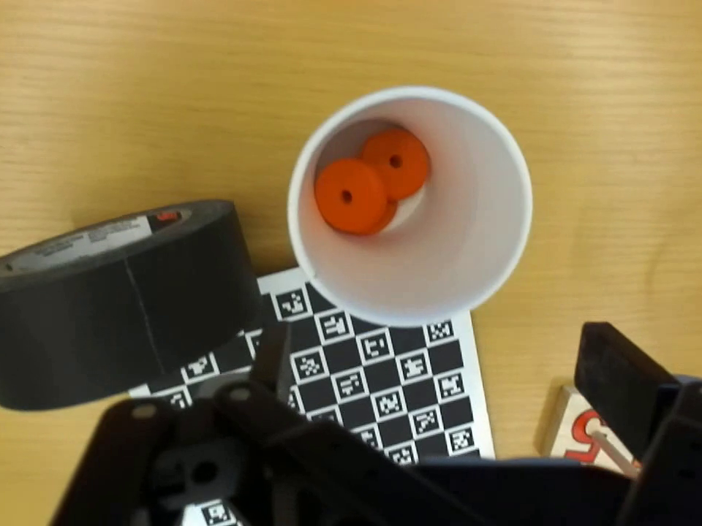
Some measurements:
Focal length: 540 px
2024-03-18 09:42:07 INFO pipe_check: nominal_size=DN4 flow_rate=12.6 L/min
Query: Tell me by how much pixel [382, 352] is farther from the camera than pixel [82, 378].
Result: It's 0.130 m farther away.
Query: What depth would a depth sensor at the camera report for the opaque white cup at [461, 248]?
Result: Roughly 0.234 m from the viewpoint.
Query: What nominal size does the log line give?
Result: DN4
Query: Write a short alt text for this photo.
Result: White cup and tape roll on table
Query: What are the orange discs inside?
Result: The orange discs are inside the white cup.
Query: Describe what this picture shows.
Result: A robot gripper's camera looks down at a wooden table holding a white cup with orange discs inside, a roll of dark tape, a black-and-white marker board and part of a wooden piece with a red number on it.
